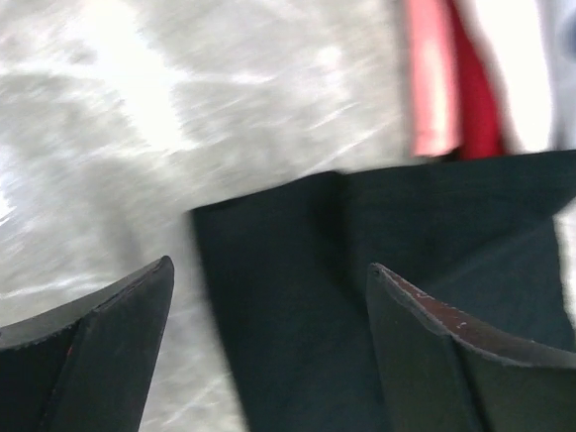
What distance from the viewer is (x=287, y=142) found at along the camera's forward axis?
0.767 feet

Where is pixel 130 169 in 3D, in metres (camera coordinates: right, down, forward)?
(-0.081, -0.024, 0.198)

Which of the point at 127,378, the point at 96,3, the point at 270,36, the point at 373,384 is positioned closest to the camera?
the point at 127,378

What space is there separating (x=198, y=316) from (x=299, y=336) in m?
0.072

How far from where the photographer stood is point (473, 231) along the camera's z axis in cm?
24.9

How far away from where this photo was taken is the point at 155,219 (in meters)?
0.208

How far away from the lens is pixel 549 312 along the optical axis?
0.392 metres

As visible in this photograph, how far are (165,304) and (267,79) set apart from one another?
0.141 m

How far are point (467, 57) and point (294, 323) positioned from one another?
196 millimetres

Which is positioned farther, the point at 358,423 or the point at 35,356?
the point at 358,423

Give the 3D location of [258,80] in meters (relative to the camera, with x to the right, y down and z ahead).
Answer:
(-0.016, -0.076, 0.219)

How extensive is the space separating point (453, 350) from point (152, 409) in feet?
0.696

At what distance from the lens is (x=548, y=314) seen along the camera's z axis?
0.391m

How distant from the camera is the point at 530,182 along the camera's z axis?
23.8 cm

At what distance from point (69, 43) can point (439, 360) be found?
19.7 cm

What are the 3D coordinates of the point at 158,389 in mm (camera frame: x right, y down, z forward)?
(-77, 104, 227)

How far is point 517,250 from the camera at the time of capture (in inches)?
13.79

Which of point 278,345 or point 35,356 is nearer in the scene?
point 35,356

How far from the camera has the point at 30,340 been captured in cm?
7.1

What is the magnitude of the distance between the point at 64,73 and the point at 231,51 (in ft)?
0.270

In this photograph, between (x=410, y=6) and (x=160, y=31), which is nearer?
(x=160, y=31)

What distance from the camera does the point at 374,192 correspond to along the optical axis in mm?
254

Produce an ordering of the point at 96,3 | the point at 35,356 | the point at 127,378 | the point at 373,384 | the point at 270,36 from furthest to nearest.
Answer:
the point at 373,384 → the point at 270,36 → the point at 96,3 → the point at 127,378 → the point at 35,356
